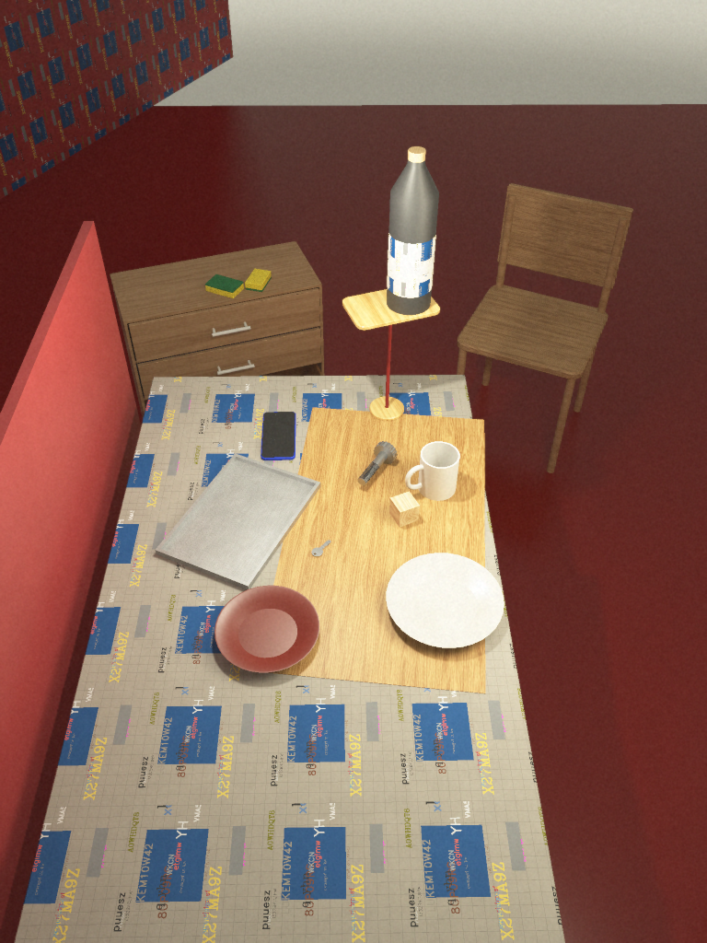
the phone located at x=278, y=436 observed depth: 180 cm.
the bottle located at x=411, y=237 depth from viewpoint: 154 cm.
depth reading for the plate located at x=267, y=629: 145 cm.
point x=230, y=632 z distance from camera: 144 cm.
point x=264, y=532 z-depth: 161 cm.
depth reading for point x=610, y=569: 276 cm.
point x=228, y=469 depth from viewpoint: 173 cm.
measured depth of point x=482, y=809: 123 cm.
